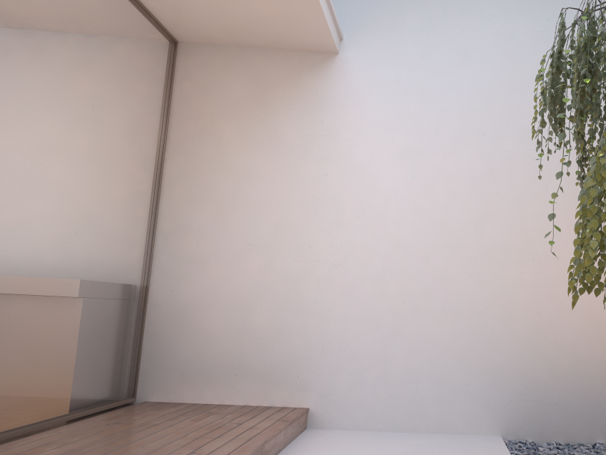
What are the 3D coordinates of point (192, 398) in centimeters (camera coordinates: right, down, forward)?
(-69, 114, 430)

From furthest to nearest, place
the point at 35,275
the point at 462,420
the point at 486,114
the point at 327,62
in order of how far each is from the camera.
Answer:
1. the point at 327,62
2. the point at 486,114
3. the point at 462,420
4. the point at 35,275

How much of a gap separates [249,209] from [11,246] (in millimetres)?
1529

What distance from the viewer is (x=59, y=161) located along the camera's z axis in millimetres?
3506

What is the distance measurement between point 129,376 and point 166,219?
105 cm

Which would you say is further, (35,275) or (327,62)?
(327,62)

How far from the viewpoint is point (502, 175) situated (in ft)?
13.4

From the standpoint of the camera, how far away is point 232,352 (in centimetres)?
429

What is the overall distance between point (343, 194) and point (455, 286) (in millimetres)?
1012

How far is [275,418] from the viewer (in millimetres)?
3725

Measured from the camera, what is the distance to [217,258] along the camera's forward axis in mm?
4406

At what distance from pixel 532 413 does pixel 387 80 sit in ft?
8.38

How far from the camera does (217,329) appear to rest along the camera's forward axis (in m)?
4.34

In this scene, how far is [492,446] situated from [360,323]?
121cm

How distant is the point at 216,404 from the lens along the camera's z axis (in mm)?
4258

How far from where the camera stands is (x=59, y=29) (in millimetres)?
3461

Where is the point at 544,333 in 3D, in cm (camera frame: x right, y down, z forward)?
(163, 72, 385)

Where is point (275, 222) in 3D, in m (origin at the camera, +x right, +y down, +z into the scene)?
(-0.18, -0.03, 4.36)

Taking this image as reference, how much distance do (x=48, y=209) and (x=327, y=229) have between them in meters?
1.61

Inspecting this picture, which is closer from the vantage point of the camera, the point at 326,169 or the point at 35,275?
the point at 35,275

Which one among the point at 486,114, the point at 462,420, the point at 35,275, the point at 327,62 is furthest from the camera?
the point at 327,62

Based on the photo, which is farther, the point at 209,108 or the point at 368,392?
the point at 209,108

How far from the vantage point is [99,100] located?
3.83 meters
